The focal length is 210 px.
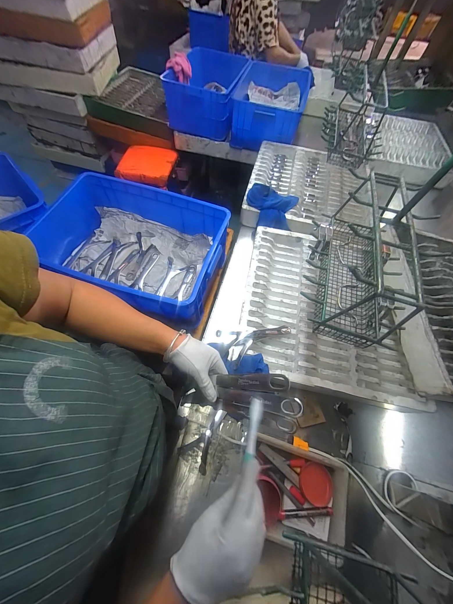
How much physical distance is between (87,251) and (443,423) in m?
1.208

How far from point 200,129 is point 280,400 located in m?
1.470

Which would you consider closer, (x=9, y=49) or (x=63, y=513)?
(x=63, y=513)

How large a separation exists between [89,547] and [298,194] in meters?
1.093

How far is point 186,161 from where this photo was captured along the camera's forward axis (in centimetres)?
150.8

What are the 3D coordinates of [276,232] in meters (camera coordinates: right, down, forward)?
(0.188, -0.261, 0.807)

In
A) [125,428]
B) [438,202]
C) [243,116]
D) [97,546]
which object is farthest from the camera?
[438,202]

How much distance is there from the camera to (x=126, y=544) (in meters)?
0.451

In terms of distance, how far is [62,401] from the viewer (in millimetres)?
199

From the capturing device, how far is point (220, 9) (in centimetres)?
163.1

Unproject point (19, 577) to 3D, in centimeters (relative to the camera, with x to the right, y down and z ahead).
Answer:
(-13.7, 18.2, 13.8)

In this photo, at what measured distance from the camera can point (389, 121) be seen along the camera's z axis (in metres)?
1.274

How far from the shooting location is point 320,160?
1.085 metres

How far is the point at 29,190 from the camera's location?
0.762 m

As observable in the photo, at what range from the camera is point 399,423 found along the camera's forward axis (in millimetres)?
609

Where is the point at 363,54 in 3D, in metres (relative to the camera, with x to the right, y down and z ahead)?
(0.745, -1.350, 1.182)

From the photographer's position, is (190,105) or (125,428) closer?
(125,428)

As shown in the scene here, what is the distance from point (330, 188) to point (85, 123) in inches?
57.68

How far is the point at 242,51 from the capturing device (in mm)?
1279

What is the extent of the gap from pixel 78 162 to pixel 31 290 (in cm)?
179.7

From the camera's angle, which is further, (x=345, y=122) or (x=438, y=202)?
(x=438, y=202)

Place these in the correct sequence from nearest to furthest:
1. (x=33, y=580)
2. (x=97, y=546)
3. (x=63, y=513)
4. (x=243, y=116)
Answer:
(x=33, y=580) → (x=63, y=513) → (x=97, y=546) → (x=243, y=116)

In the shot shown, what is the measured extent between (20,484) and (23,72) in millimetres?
1835
